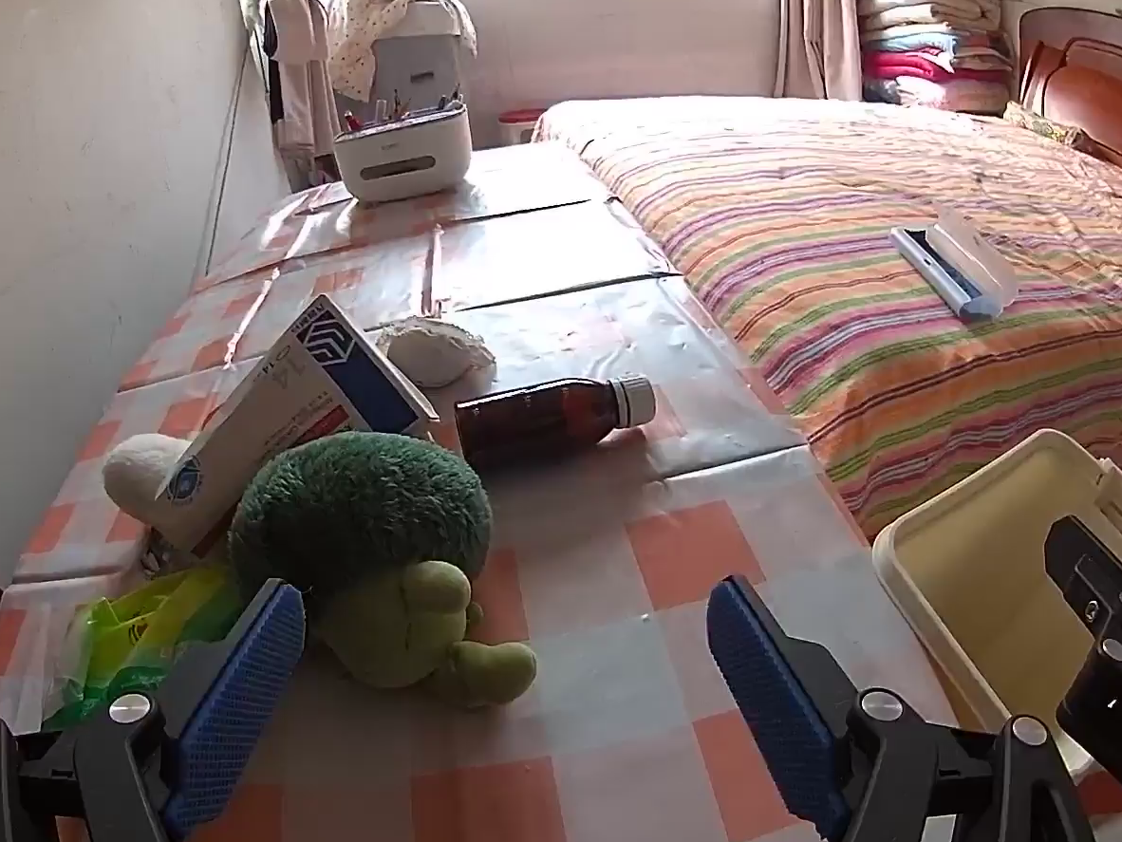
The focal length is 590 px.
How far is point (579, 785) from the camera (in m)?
0.192
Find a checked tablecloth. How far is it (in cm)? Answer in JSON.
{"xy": [596, 572], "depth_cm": 27.1}
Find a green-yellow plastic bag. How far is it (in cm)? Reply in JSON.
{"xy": [140, 639], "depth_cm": 22.0}
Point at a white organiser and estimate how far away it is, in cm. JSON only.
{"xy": [402, 155], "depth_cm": 76.9}
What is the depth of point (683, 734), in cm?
20.1
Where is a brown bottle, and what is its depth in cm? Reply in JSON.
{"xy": [549, 416], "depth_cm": 32.1}
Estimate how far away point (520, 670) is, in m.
0.206
